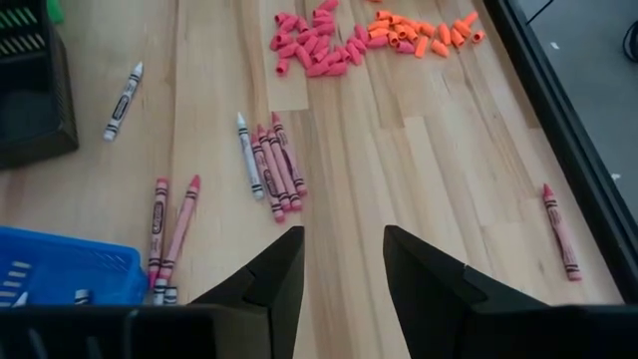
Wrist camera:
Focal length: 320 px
<question>What is the distance between the camera and the crayons @ x=271, y=169? No need to be exact. Tell me briefly.</question>
<answer>The camera is 30 cm from the crayons @ x=271, y=169.</answer>
<question>Along the camera's optical axis, how much farther is the point at x=93, y=52 than the blue basket @ x=60, y=269? No need to be exact. Tell me briefly.</question>
<answer>The point at x=93, y=52 is 9 cm farther back.</answer>
<question>Find the distance between the point at x=387, y=115 and the camera. No need to be exact. Tell me briefly.</question>
<answer>That's 34 cm.</answer>
<question>Along the viewing direction, how far away is the black basket @ x=30, y=91? No need to be exact. Tell me briefly.</question>
<answer>Its depth is about 31 cm.</answer>
<question>Which object, the table @ x=419, y=179 or the point at x=498, y=90, has more distance to the camera? Tell me briefly.</question>
<answer>Farther: the point at x=498, y=90</answer>
